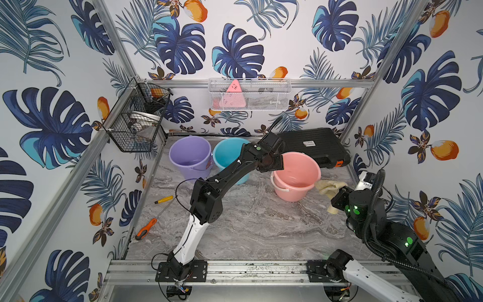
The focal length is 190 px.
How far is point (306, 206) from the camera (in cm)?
94.3
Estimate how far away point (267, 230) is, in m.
0.868
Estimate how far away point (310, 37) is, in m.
0.797
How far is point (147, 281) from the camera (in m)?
0.737
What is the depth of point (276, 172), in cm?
85.2
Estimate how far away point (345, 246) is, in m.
0.830
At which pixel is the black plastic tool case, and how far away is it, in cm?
(334, 143), 111.5 cm
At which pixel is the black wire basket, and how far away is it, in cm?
(133, 124), 85.3 cm
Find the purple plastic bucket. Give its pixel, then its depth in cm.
(192, 155), 94.0 cm
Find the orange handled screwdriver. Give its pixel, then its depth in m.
(143, 233), 0.836 m
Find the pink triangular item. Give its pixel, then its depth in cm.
(233, 96), 93.7 cm
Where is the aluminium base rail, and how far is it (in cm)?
(120, 273), 77.4 cm
